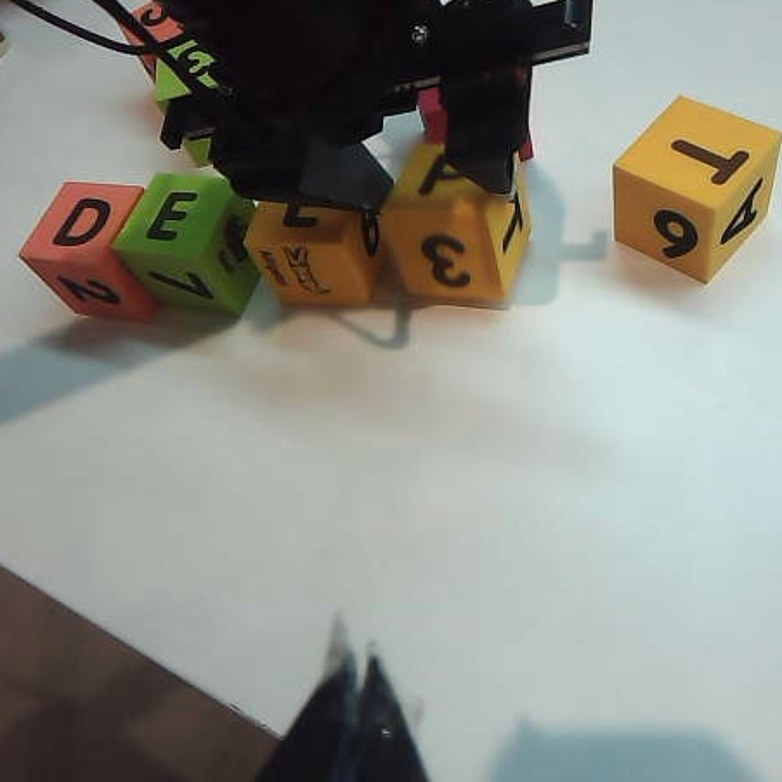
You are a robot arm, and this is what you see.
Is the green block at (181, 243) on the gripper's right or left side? left
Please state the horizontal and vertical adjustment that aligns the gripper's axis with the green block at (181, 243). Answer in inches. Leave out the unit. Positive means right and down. [-4.6, 2.6]
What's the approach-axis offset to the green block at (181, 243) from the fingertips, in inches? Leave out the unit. 11.2
